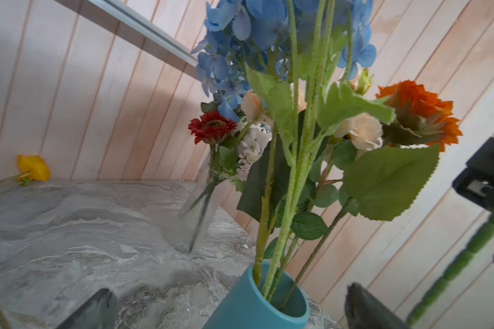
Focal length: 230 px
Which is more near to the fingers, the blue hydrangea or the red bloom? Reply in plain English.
Should be the blue hydrangea.
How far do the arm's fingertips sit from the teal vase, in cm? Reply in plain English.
Close to 15.4 centimetres.
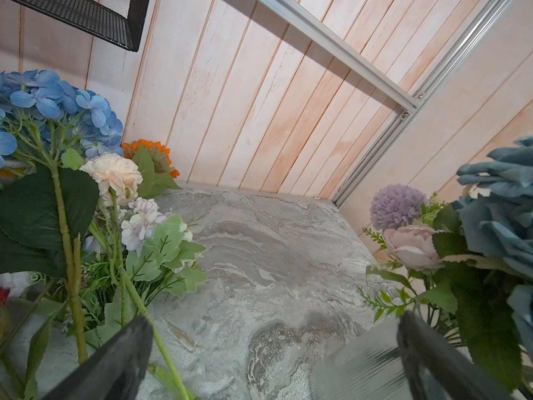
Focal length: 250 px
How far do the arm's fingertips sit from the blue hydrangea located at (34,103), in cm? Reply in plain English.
Close to 34.3 centimetres.
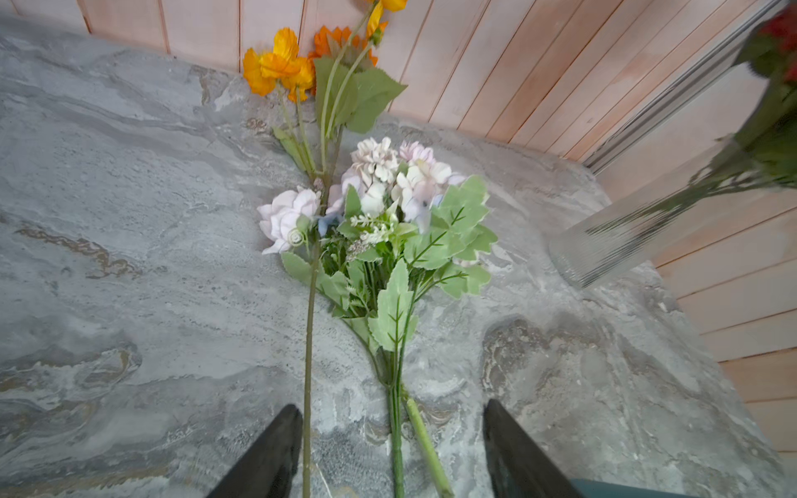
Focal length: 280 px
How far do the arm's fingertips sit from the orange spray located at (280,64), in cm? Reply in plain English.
Close to 31.4 centimetres.
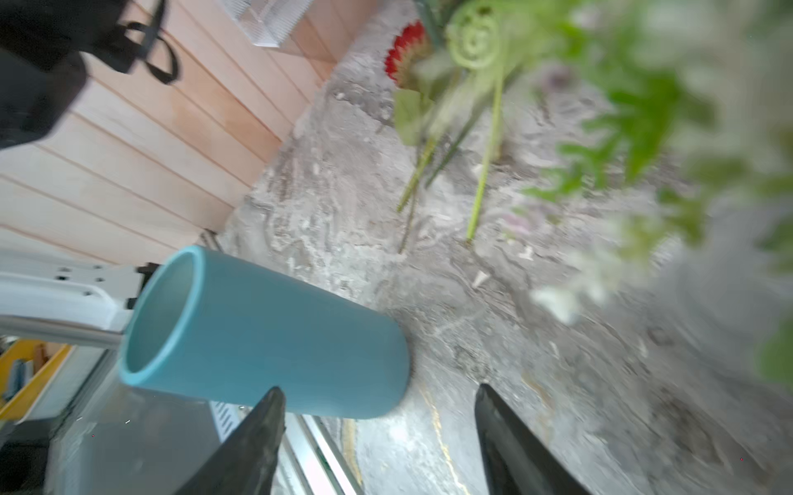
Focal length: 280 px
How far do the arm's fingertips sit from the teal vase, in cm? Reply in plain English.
Close to 8.8 centimetres.
